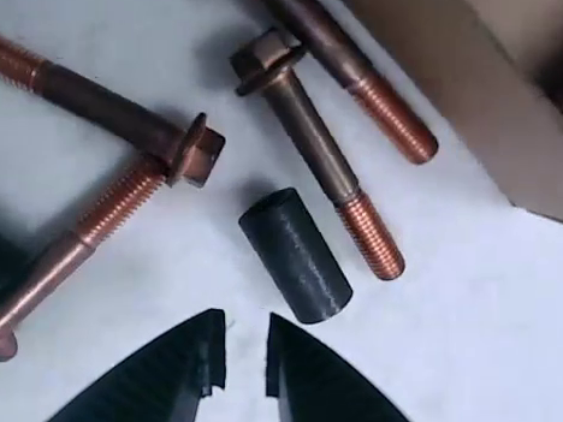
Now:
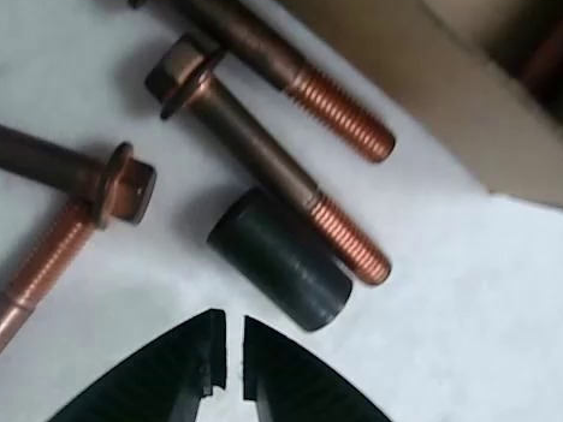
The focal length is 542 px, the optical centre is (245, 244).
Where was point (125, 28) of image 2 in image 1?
[214, 13]
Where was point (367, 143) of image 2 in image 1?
[413, 146]
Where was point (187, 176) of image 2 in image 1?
[246, 152]
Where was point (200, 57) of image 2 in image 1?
[285, 50]
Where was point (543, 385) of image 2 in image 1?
[523, 382]
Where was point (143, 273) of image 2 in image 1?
[193, 232]
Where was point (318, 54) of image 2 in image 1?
[379, 61]
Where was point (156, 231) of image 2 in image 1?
[211, 197]
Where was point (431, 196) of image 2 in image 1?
[456, 202]
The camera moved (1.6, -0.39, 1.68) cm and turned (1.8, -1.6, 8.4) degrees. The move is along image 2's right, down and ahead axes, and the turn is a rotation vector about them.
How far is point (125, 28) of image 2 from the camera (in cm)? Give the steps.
Same point in image 1: (214, 13)
Lens distortion: small
Without the rotation = (214, 13) rotated by (-1.8, 1.6, -8.4) degrees = (198, 39)
Parallax in x = 198 - 125 = 73 px
Pixels from centre = 198 - 245 = -47 px
Depth = (focal length * move right - pixels from centre * move ahead) / parallax = (542 * 1.6 - (-47) * 1.68) / 73 = (867.2 - (-78.96)) / 73 = 946.16 / 73 = 13.0 cm
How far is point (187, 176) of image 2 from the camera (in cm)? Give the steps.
Same point in image 1: (246, 152)
Lens distortion: small
Without the rotation = (246, 152) rotated by (-1.8, 1.6, -8.4) degrees = (249, 169)
Parallax in x = 249 - 187 = 62 px
Pixels from centre = 249 - 245 = 4 px
Depth = (focal length * move right - pixels from centre * move ahead) / parallax = (542 * 1.6 - 4 * 1.68) / 62 = (867.2 - 6.72) / 62 = 860.48 / 62 = 13.9 cm
